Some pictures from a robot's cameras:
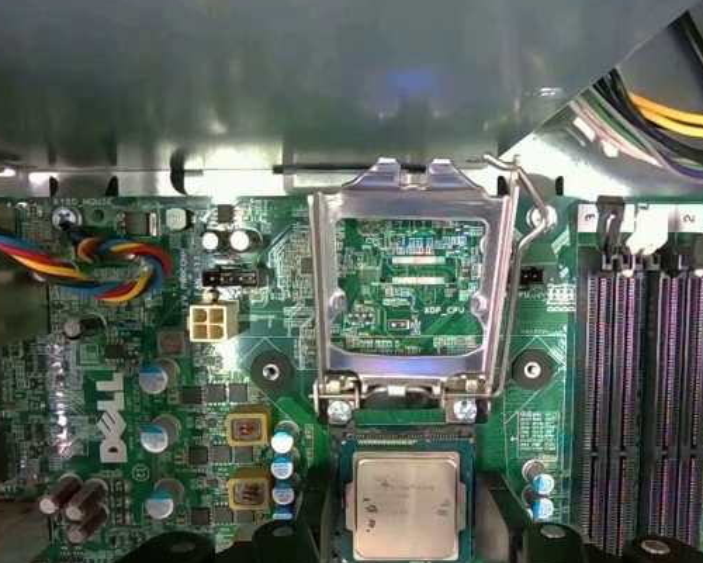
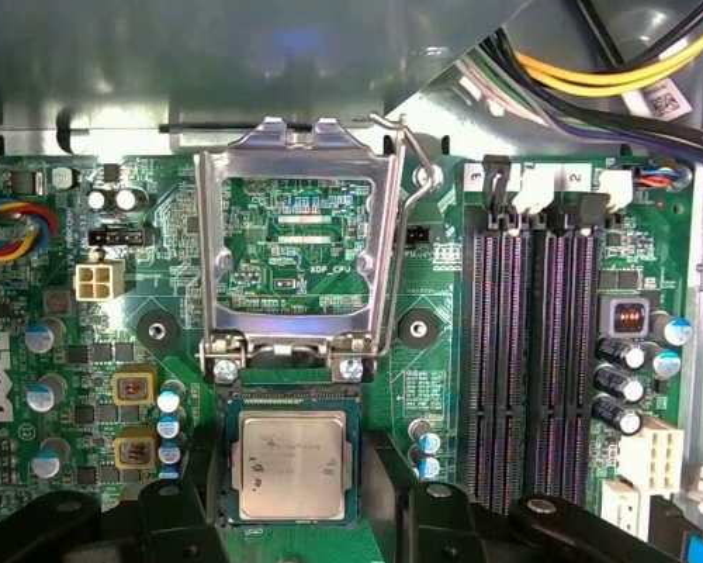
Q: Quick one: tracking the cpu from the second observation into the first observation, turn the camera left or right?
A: right
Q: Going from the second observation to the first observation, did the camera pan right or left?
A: left
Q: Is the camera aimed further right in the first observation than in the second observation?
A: no
